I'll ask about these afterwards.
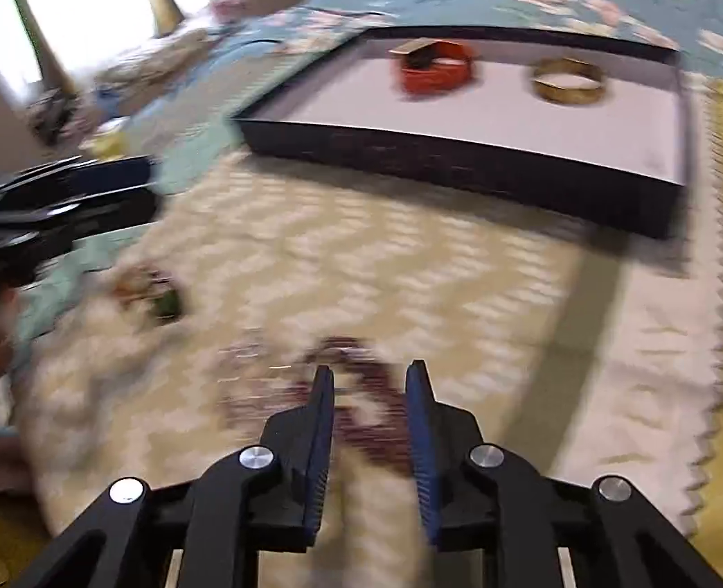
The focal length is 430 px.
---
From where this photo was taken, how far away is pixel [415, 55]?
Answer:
31.2 centimetres.
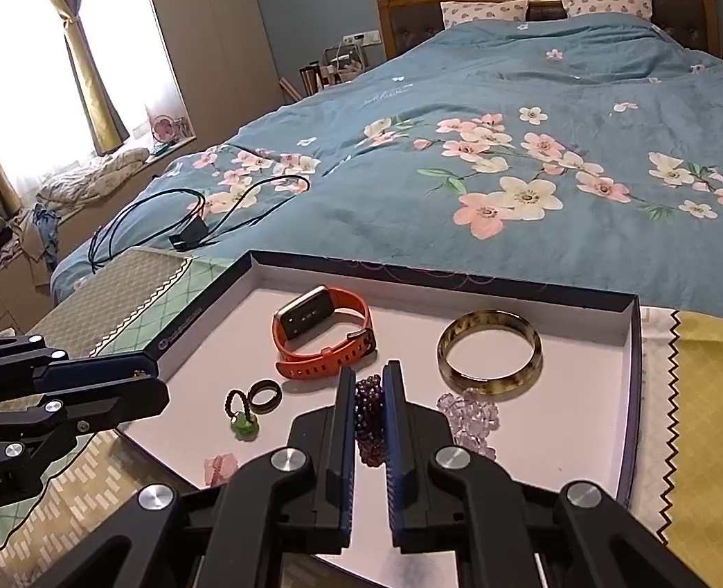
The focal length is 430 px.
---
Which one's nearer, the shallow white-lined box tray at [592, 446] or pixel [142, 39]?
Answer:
Should be the shallow white-lined box tray at [592, 446].
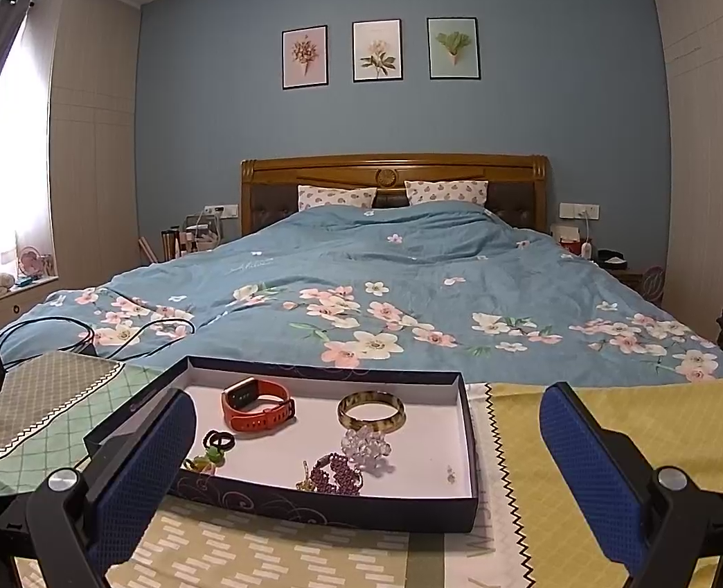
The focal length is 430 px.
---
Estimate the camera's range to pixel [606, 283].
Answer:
About 114.9 centimetres from the camera.
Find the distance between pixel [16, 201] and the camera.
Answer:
Maybe 200.1 centimetres.
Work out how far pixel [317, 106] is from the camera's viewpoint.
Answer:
Looks like 240.2 centimetres.
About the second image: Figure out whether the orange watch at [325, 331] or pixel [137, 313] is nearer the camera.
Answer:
Closer: the orange watch at [325, 331]
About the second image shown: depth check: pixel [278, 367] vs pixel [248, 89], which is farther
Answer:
The farther one is pixel [248, 89].
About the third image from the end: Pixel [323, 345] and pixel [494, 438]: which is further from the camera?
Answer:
It would be pixel [323, 345].
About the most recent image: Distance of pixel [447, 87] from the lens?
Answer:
The camera is 223.3 centimetres from pixel [447, 87].
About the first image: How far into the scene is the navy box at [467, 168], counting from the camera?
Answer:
About 20.3 centimetres from the camera.
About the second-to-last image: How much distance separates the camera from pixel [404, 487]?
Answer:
Estimated at 7.8 centimetres.
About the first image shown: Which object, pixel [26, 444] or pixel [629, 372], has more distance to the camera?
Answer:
That would be pixel [26, 444].
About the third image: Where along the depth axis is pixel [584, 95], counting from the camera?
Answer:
The camera is 207.8 centimetres from pixel [584, 95].
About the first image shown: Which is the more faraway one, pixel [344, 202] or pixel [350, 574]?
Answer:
The farther one is pixel [344, 202].
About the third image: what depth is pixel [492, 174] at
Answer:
221.9 centimetres from the camera.
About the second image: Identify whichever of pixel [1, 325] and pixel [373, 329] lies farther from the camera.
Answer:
Pixel [1, 325], by depth.
